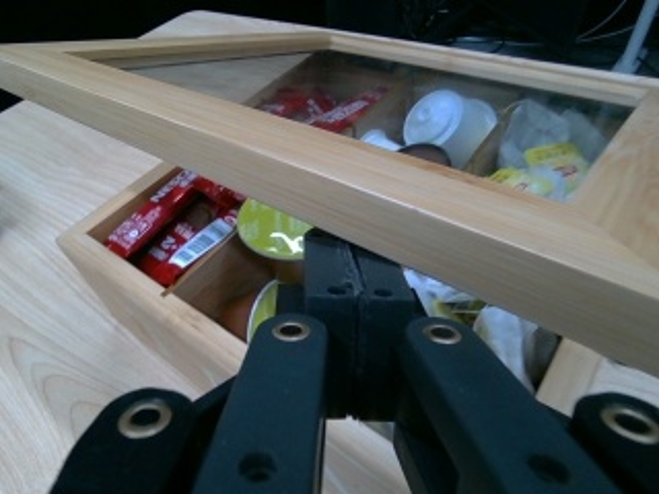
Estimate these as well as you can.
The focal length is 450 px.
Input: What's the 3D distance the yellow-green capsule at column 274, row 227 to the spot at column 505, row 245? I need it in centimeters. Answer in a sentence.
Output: Going straight from the yellow-green capsule at column 274, row 227 to the spot at column 505, row 245 covers 12.5 centimeters.
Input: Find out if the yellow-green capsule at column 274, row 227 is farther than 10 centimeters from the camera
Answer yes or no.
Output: yes
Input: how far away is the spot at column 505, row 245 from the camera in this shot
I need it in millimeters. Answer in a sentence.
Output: Seen from the camera, the spot at column 505, row 245 lies at a depth of 78 millimeters.
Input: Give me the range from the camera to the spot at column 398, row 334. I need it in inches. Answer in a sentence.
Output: The spot at column 398, row 334 has a depth from the camera of 3.2 inches.
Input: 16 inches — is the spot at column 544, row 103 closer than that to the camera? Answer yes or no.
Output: yes
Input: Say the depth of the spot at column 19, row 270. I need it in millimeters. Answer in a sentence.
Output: The depth of the spot at column 19, row 270 is 310 millimeters.
